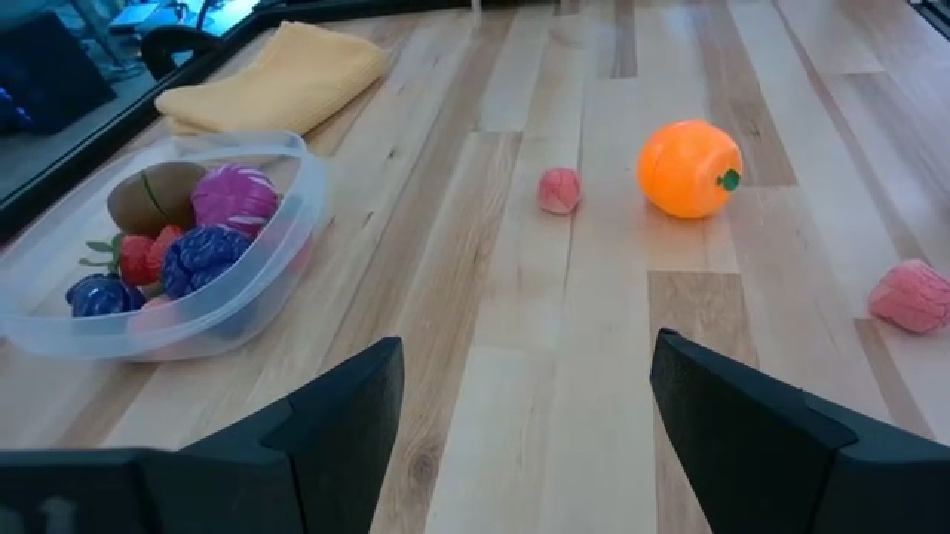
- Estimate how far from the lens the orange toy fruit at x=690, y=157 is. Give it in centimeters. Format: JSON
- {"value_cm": 26.1}
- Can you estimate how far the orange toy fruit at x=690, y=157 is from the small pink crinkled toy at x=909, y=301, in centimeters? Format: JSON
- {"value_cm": 11.8}
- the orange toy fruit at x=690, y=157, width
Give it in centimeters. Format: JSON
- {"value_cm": 5.5}
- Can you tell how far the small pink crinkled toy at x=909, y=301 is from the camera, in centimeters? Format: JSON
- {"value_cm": 21.0}
